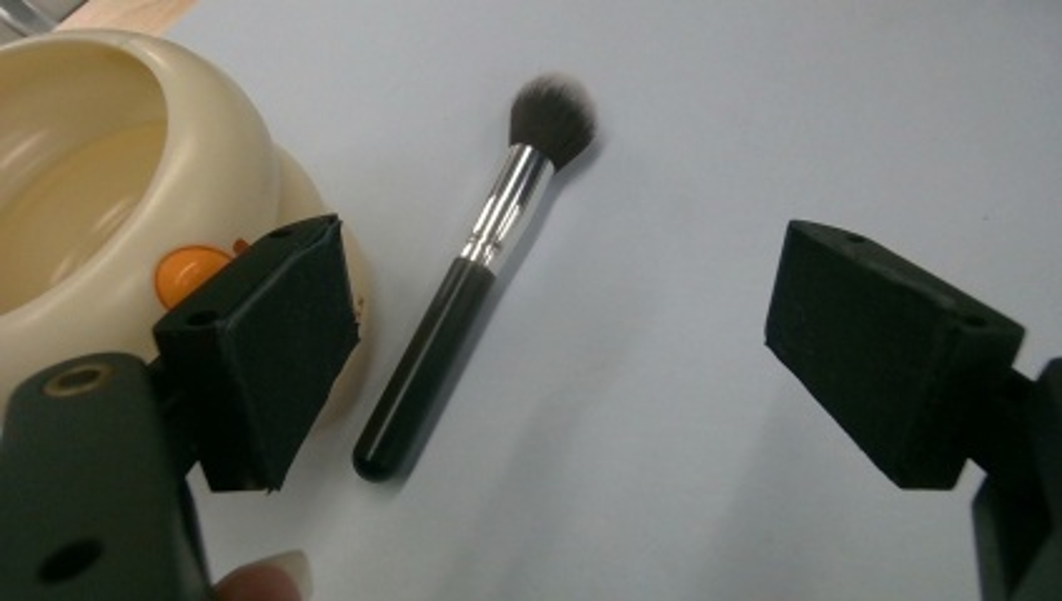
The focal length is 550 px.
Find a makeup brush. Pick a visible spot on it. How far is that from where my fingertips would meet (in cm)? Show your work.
Where the fingertips would meet: pixel (555, 277), depth ≈ 10.8 cm
Makeup brush: pixel (552, 118), depth ≈ 20.8 cm
Ahead = object depth - fingertip depth = 20.8 - 10.8 = 10.0 cm
Right of the fingertips ≈ 0.3 cm
Down from the fingertips ≈ -6.5 cm
Straight-line distance = sqrt(ahead^2 + right^2 + down^2) = sqrt(10.0^2 + 0.3^2 + (-6.5)^2) = 11.9 cm
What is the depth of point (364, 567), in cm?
17.2
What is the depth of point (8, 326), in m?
0.105
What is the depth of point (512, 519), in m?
0.173
